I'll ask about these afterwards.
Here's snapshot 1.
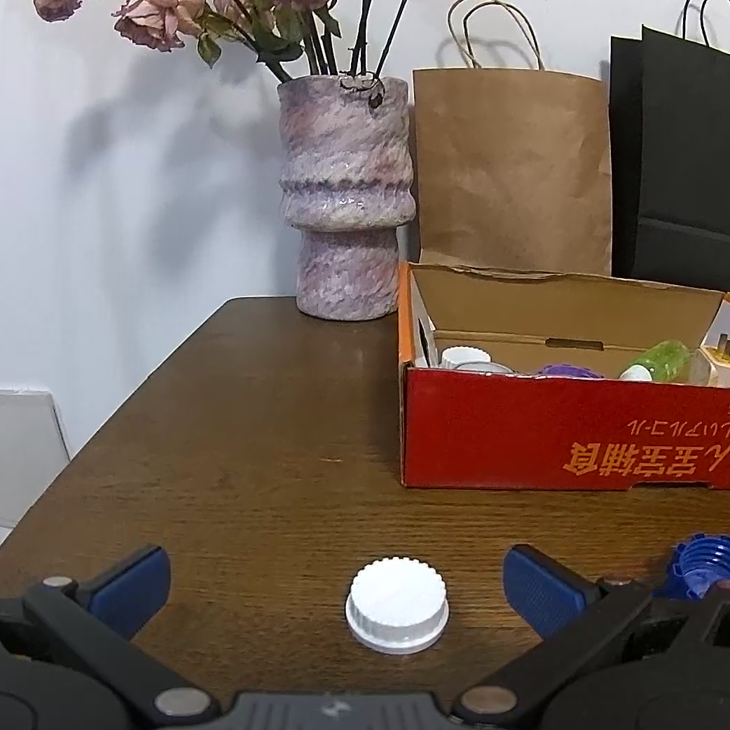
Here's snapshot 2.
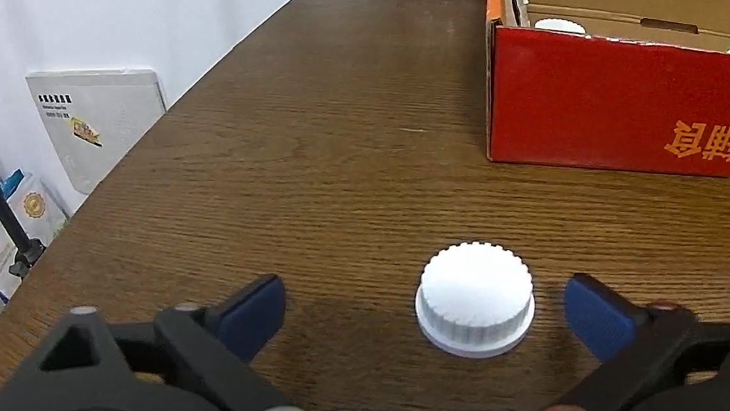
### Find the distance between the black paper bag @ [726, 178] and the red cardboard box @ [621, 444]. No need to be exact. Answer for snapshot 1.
About 365 mm

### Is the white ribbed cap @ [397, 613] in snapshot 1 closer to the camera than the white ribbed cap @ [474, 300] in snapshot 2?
No

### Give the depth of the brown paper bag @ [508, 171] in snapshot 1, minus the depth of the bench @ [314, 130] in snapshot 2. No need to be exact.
194 mm

